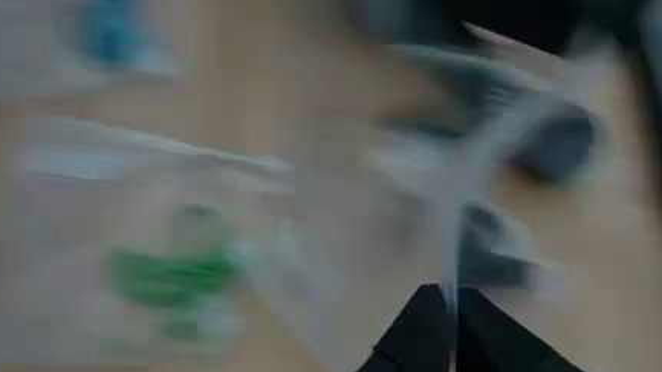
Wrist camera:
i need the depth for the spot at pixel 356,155 34.9 cm.
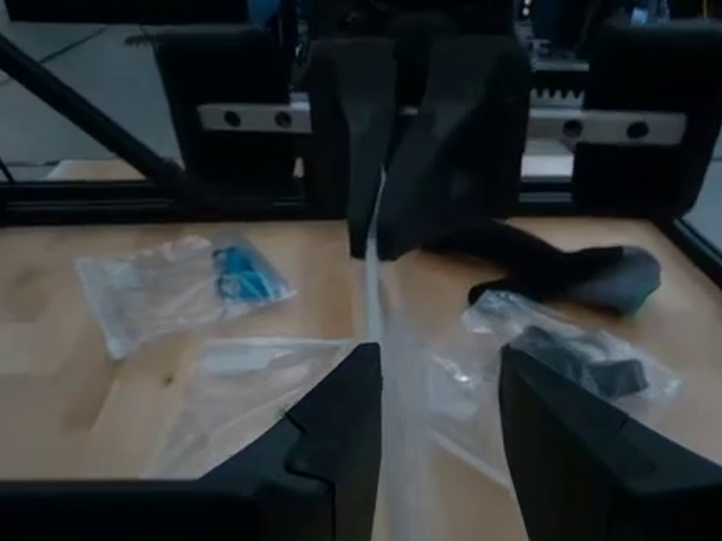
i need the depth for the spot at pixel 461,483 31.2 cm.
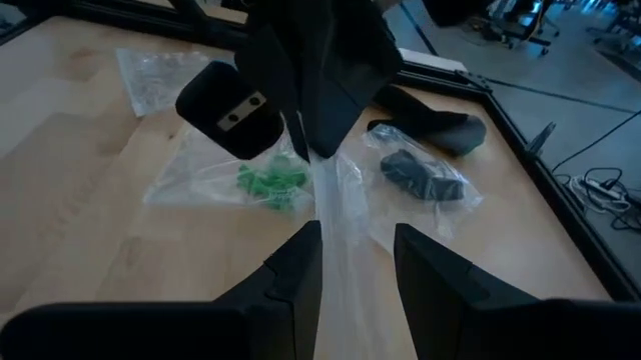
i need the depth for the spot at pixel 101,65 41.8 cm.
